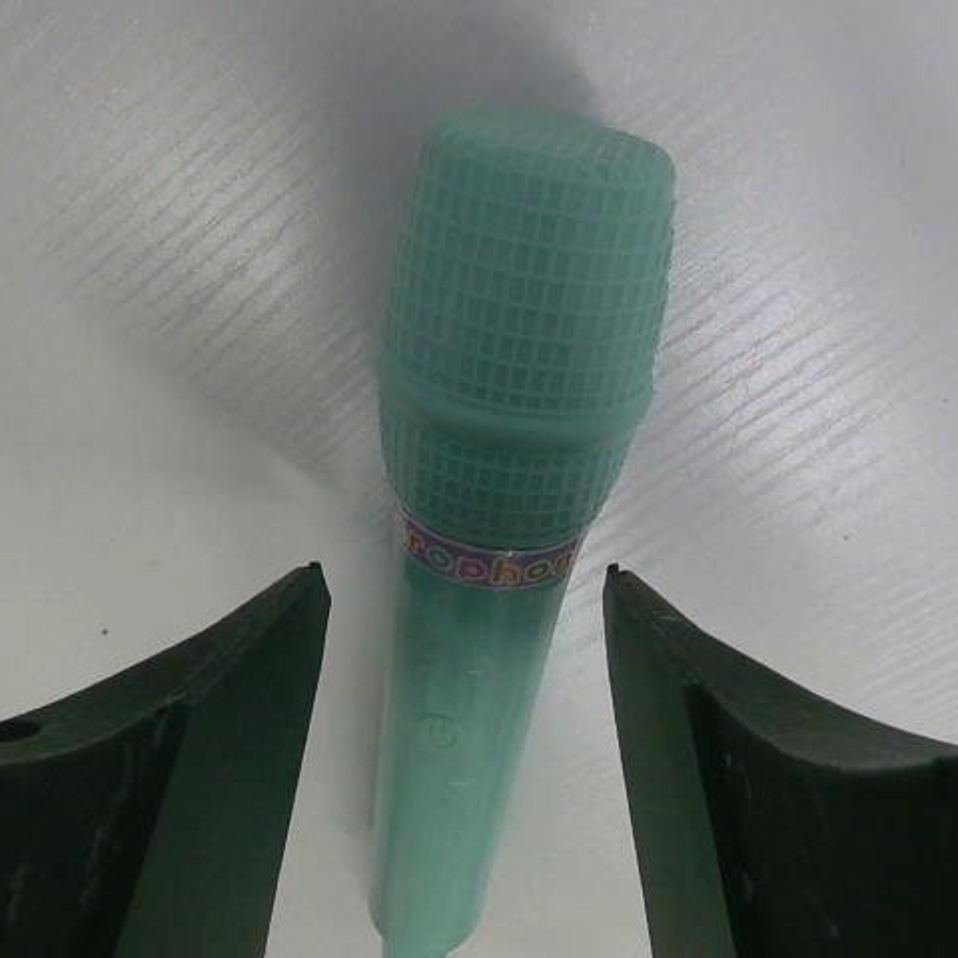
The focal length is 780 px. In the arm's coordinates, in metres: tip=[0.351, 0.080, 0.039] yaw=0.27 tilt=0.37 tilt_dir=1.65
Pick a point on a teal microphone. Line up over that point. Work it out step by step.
Teal microphone: at (525, 308)
Where the gripper would land: (464, 586)
Error right in the image ~ 0.010 m
Error up in the image ~ 0.058 m
Image right, in the arm's axes = (cos(yaw), sin(yaw)) = (cos(0.27), sin(0.27)) = (0.964, 0.267)
Image up, in the arm's axes = (-sin(yaw), cos(yaw)) = (-0.267, 0.964)
Move = error right * image right + error up * image up = 0.010 * (0.964, 0.267) + 0.058 * (-0.267, 0.964) = (-0.006, 0.059) m
Goal = tip + move = (0.351, 0.080) + (-0.006, 0.059) = (0.345, 0.139) m
Distance to move = sqrt((-0.006)**2 + 0.059**2) = 0.059 m
Lined up before the move (within 0.02 m)? 0.059 >= 0.02, so no
